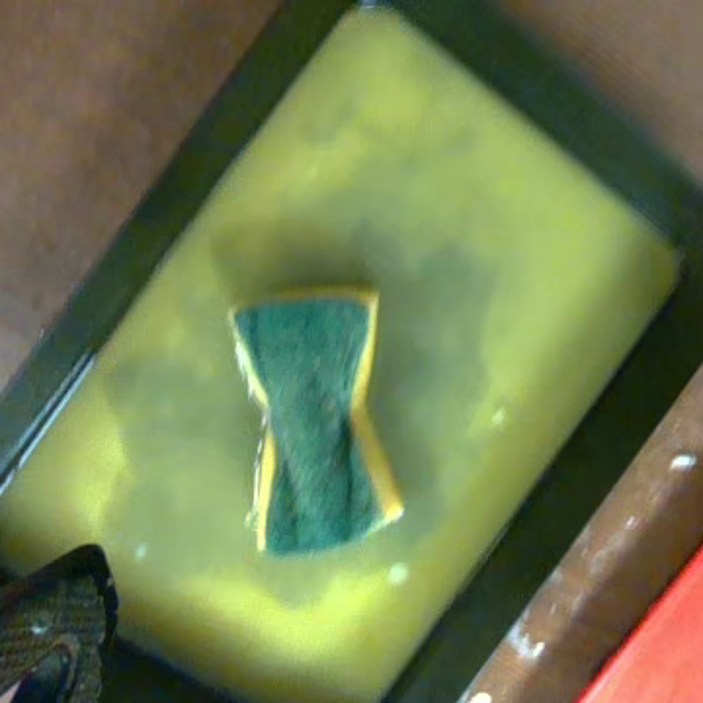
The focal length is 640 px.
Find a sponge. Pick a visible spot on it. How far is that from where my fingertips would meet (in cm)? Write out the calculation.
Where the fingertips would meet: at (424, 577), depth ≈ 9.5 cm
Sponge: at (305, 332), depth ≈ 21.8 cm
Forward = object depth − fingertip depth = 21.8 − 9.5 = 12.3 cm
Right of the fingertips ≈ -4.2 cm
Down from the fingertips ≈ -4.1 cm
Straight-line distance = √(forward² + right² + down²) = √(12.3² + (-4.2)² + (-4.1)²) = 13.6 cm
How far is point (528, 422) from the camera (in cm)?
26.5
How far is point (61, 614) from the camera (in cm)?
8.2
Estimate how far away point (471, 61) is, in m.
0.242
